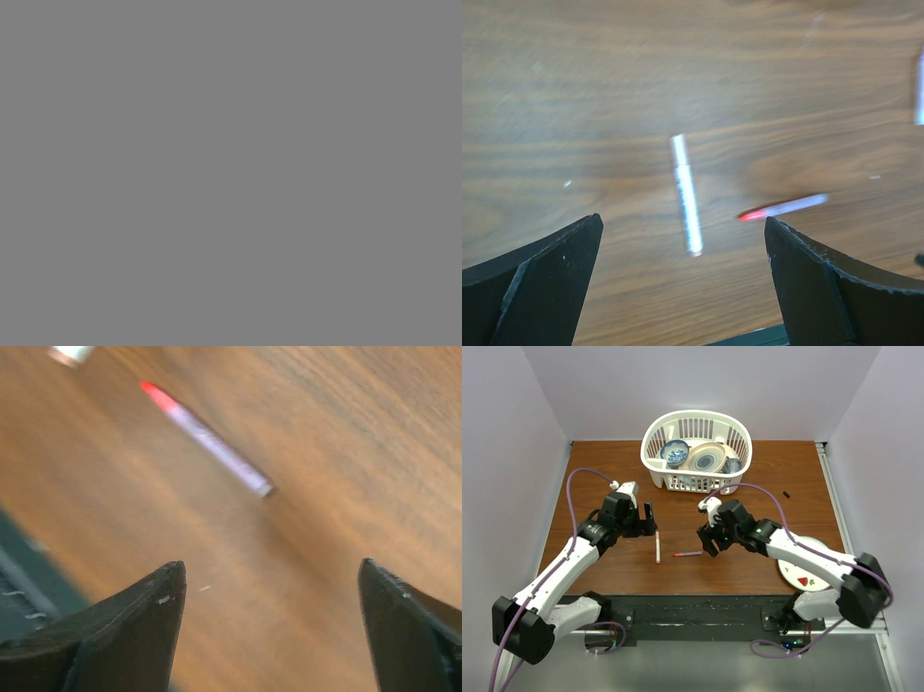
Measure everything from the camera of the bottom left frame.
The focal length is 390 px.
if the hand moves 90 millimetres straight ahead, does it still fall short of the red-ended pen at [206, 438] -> Yes
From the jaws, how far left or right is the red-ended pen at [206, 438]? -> Left 4.1 centimetres
